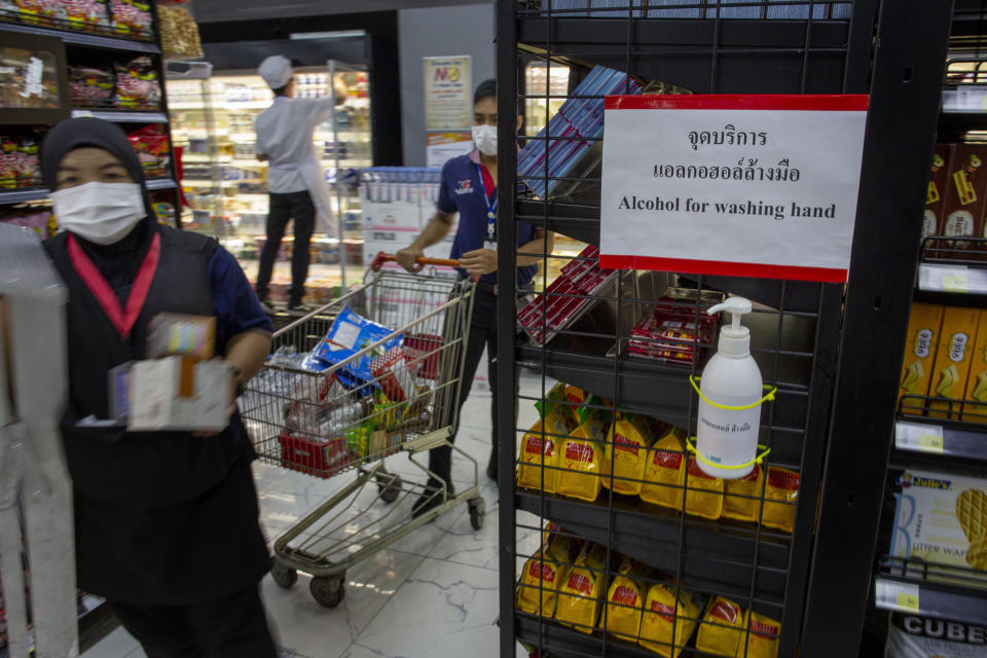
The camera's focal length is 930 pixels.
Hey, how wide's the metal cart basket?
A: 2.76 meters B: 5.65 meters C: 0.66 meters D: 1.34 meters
C
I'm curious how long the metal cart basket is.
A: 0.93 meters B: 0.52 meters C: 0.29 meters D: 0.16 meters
A
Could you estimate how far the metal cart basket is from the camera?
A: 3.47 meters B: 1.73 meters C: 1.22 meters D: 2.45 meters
D
